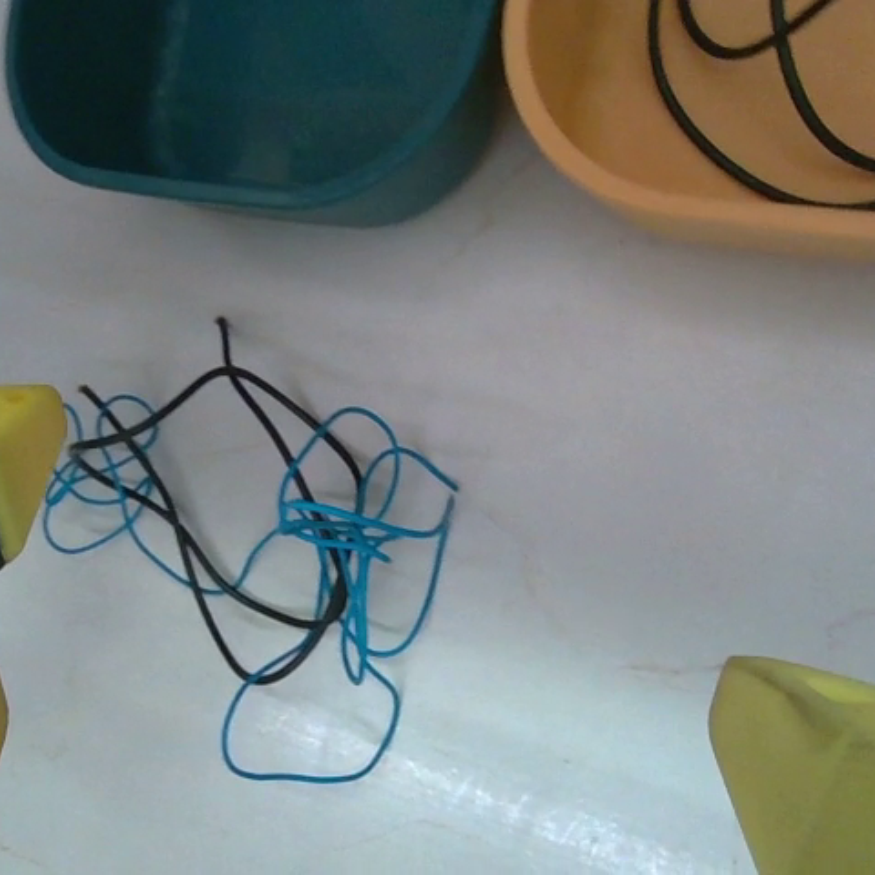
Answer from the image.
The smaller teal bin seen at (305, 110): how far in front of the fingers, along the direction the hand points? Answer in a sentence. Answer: In the gripper's forward direction, the gap from the tips to the smaller teal bin measures 0.219 m.
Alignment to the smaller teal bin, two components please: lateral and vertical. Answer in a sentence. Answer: To point right at the smaller teal bin, I need to shift 0.019 m to the left and 0.062 m up.
